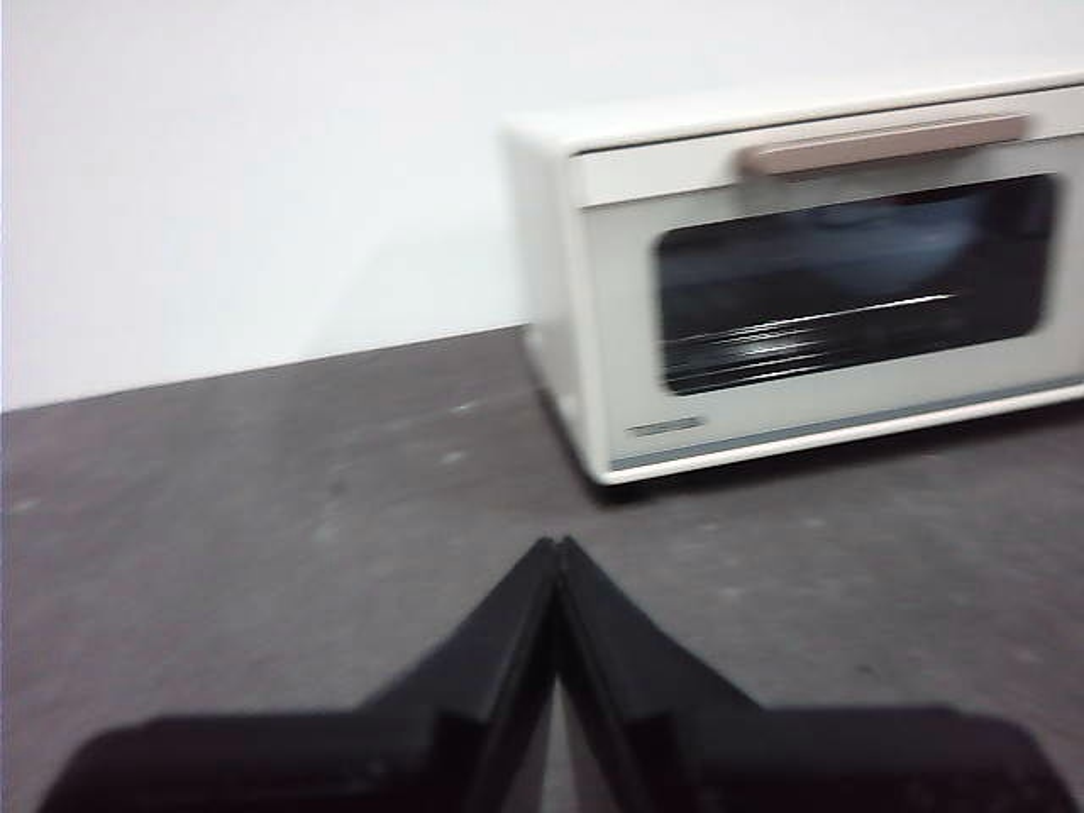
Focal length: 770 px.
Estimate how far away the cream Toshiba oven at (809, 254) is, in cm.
41.5
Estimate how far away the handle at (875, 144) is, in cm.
35.3
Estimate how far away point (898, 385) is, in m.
0.429
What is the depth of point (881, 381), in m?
0.426
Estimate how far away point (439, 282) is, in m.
0.726
